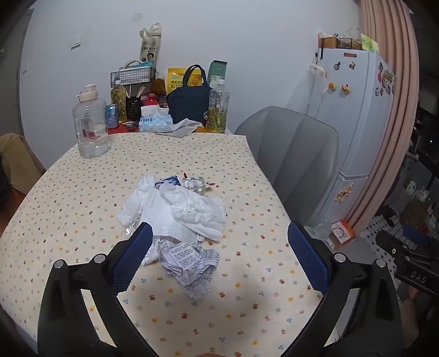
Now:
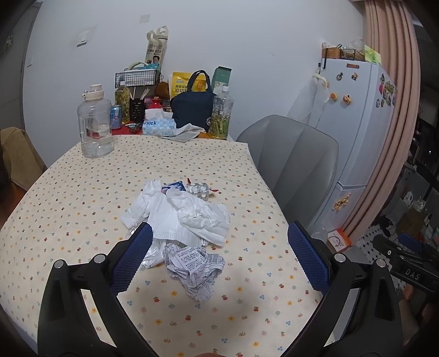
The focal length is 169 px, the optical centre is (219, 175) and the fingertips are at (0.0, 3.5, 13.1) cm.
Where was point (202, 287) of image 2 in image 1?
[198, 285]
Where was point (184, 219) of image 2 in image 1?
[178, 214]
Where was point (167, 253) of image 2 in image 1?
[160, 249]
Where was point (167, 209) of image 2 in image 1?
[161, 204]
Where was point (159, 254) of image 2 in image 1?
[153, 251]
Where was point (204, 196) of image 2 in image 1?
[201, 190]
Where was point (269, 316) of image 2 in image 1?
[269, 314]
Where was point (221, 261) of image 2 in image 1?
[216, 256]
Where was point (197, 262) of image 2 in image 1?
[191, 258]
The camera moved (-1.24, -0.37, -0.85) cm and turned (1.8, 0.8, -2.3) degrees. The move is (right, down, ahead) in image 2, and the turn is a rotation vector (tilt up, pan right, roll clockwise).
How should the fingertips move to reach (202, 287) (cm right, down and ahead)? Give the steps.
In image 1: (198, 285)
Lens distortion: too large to triangulate
Depth: about 17.4 cm
Right of the camera: about -2.0 cm
Down from the camera: about 13.8 cm
From the fingertips = (right, down, depth) - fingertips = (-2.0, 13.8, 17.4) - (0.0, 3.5, 13.1) = (-2.0, 10.3, 4.3) cm
If I closed now, would that point be between the fingertips? no
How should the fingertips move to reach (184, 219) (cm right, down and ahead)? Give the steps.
In image 1: (178, 214)
Lens distortion: too large to triangulate
Depth: about 22.0 cm
Right of the camera: about -4.7 cm
Down from the camera: about 5.9 cm
From the fingertips = (right, down, depth) - fingertips = (-4.7, 5.9, 22.0) - (0.0, 3.5, 13.1) = (-4.7, 2.4, 8.9) cm
If I closed now, would that point be between the fingertips? no
